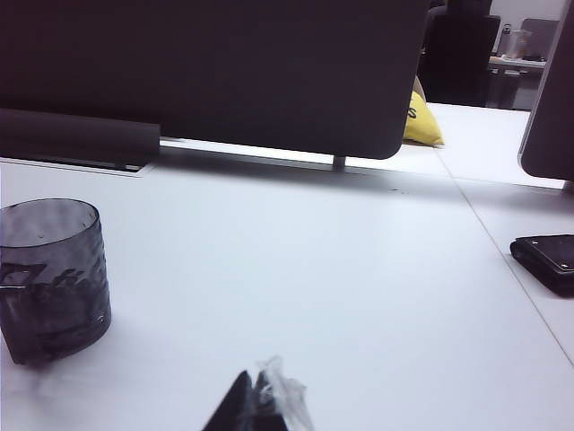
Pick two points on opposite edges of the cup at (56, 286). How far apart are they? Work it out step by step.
Real span ≈ 12.2 cm
Edge pixels: (56, 198), (56, 359)
Span in the image = 359 - 198 = 161 px
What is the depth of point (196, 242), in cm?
46.9
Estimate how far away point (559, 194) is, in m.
0.697
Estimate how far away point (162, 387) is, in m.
0.290
